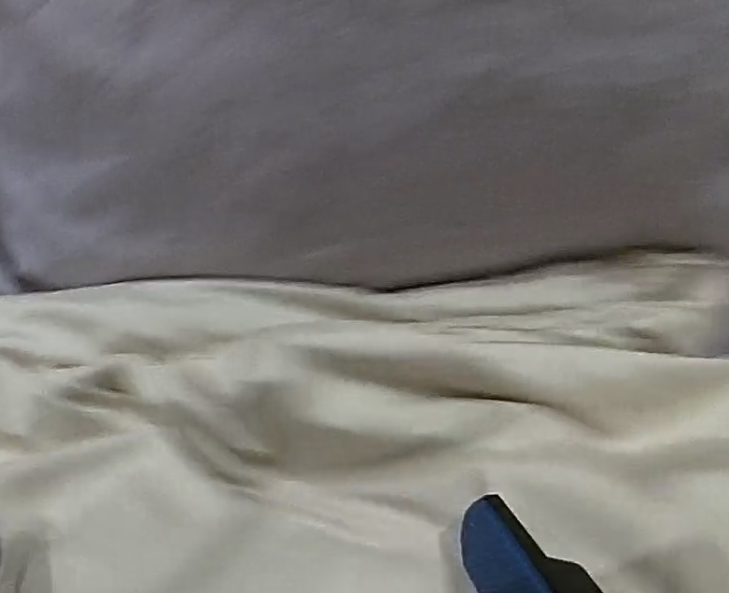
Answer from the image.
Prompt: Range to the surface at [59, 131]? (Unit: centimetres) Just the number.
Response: 14.4

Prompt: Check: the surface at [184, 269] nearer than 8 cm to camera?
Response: no

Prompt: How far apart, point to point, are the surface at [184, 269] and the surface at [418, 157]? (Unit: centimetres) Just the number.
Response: 8.4

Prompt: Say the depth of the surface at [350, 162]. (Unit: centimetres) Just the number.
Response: 17.6

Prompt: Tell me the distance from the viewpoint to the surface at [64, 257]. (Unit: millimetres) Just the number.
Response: 168

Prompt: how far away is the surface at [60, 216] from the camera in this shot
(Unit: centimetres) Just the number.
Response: 15.9

